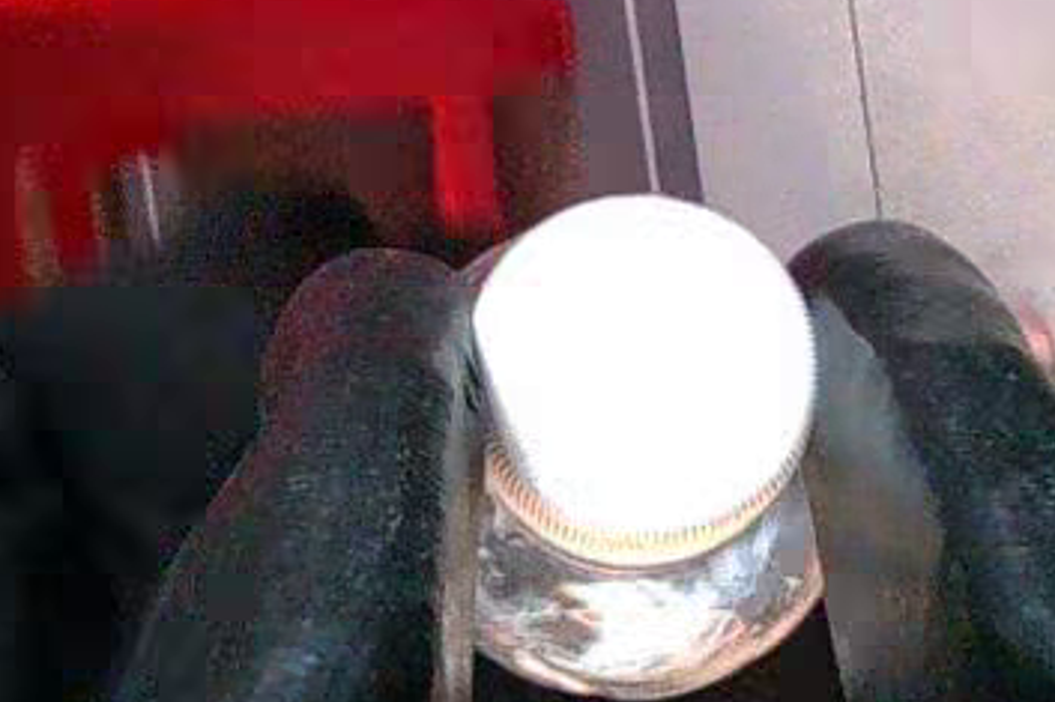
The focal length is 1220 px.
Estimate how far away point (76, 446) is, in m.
0.23
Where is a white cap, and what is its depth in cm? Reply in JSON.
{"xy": [644, 336], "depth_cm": 9.0}
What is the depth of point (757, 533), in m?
0.10
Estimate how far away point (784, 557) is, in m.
0.10
